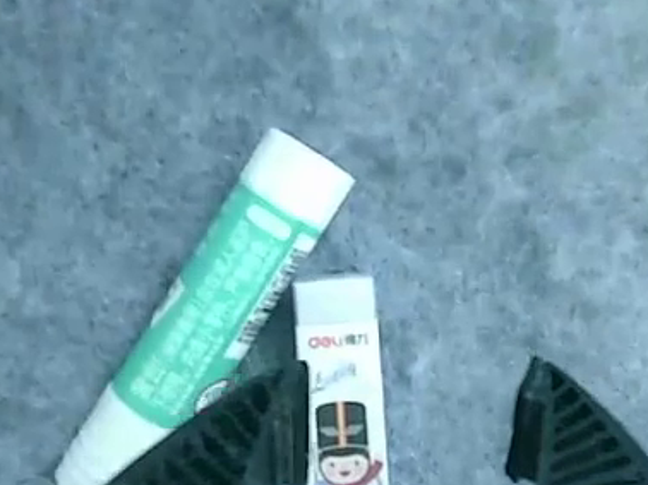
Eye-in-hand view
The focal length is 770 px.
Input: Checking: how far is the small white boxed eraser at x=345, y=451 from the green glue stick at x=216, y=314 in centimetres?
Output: Approximately 3.5 cm.
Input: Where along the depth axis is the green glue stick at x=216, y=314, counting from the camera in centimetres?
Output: Maybe 14.8 cm.
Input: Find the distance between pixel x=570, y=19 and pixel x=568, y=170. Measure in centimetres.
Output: I'd say 3.1 cm.
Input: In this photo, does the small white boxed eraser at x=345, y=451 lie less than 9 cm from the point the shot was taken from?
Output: Nope
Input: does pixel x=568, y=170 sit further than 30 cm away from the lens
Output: Nope
